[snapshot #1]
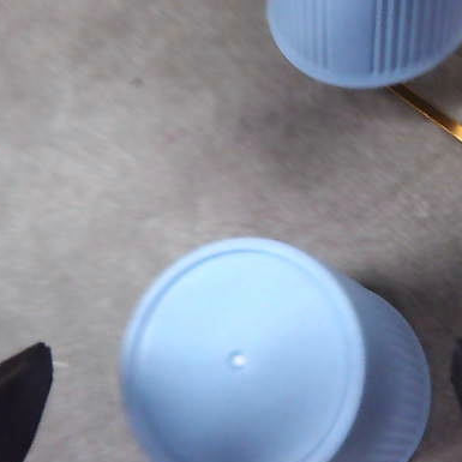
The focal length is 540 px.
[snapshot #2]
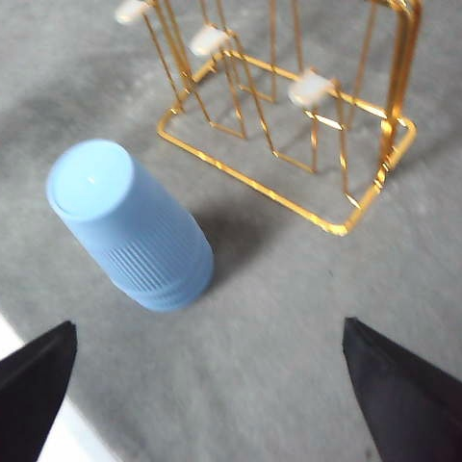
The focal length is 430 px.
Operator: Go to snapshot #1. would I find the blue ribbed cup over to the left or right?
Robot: right
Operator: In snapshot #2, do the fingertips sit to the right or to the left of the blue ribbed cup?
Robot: right
